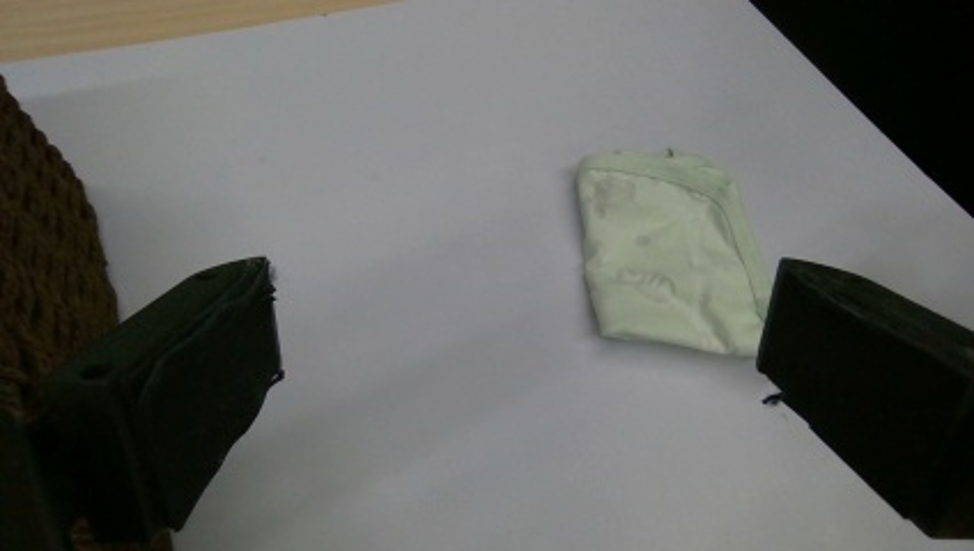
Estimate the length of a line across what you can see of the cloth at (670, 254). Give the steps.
Physical size ~ 10.9 cm
Opposite edges: (582, 258), (756, 251)
Size in the image = sqrt((756 - 582)**2 + (258 - 251)**2) = 174 px
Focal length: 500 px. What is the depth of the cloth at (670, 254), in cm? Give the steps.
Distance = focal length * physical size / size in the image = 500 * 10.9 / 174 = 31.3 cm
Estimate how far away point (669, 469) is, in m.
0.253
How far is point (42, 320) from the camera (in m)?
0.155
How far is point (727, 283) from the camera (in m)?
0.287
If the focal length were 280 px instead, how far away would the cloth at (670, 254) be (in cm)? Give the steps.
Distance = focal length * physical size / size in the image = 280 * 10.9 / 174 = 17.5 cm
